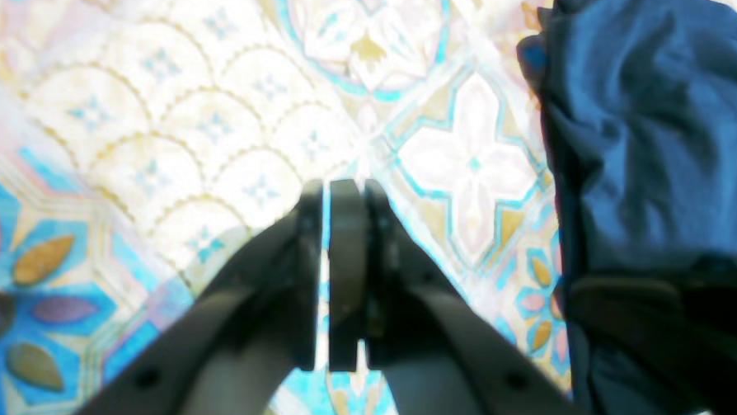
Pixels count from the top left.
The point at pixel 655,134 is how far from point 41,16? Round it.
about 29 centimeters
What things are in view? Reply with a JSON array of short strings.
["patterned surface", "dark blue cloth", "black gripper fingers"]
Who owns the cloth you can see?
I can't tell from the photo.
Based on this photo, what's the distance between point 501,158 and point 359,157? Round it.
about 8 centimeters
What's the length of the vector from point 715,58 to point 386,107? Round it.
about 22 centimeters
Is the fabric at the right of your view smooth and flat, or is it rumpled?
It is rumpled, with visible folds and creases.
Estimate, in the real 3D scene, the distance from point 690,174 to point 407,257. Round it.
about 24 centimeters
